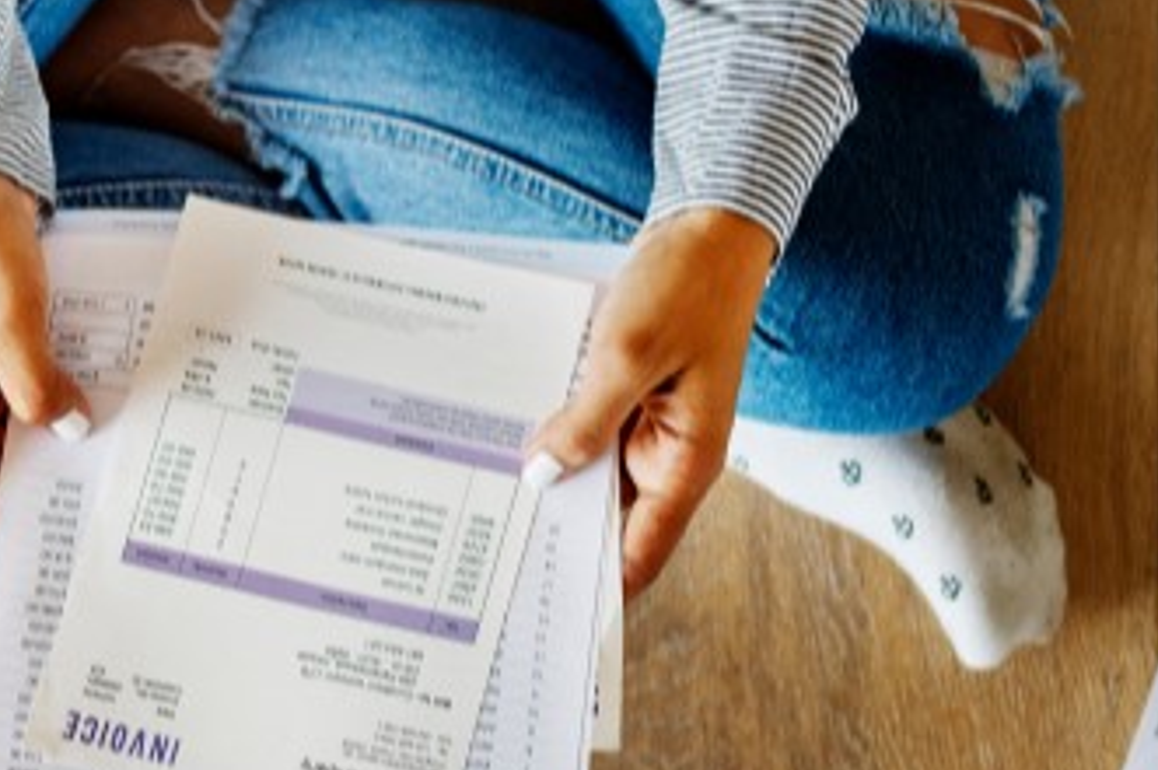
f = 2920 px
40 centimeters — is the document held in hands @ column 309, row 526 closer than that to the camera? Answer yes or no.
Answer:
no
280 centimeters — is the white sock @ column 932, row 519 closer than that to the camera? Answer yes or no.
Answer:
yes
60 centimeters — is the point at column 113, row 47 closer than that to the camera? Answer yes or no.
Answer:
no
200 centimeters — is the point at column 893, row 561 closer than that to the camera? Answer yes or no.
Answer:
yes
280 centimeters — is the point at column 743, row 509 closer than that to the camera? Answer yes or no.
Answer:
yes
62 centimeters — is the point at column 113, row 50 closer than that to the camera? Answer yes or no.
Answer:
no
